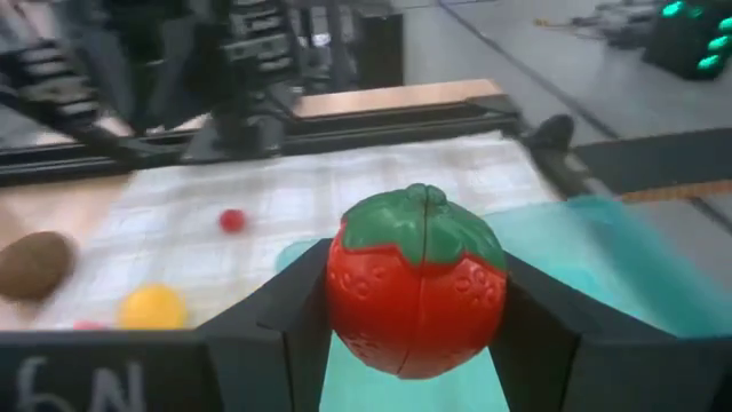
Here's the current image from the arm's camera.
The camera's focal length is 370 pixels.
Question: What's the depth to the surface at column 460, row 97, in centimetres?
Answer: I'd estimate 57.1 cm.

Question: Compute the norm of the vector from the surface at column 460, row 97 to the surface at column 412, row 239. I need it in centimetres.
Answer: roughly 54.1 cm

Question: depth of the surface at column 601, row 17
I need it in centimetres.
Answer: Somewhere near 340.3 cm.

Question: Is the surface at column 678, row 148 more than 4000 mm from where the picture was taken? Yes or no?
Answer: No.

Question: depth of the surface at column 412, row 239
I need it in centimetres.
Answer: It's 7.7 cm away.

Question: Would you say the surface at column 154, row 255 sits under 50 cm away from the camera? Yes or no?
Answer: Yes.

